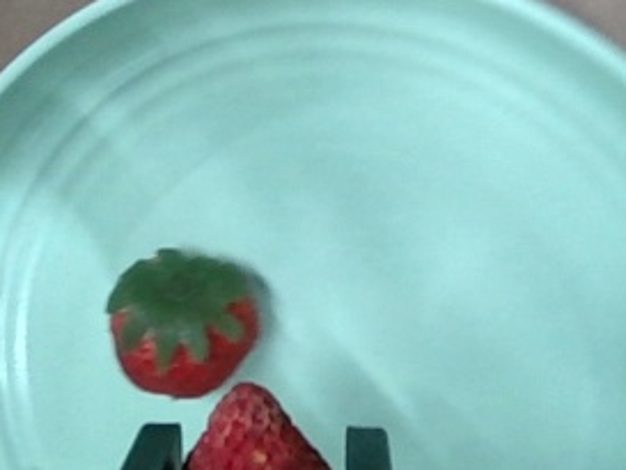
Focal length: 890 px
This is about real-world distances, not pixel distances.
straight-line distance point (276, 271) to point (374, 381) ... 0.034 meters
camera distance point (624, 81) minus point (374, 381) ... -0.048 meters
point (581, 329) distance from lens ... 0.191 meters
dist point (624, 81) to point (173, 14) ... 0.090 meters
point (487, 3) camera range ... 0.160 meters
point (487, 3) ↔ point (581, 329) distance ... 0.074 meters
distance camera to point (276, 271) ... 0.205 meters
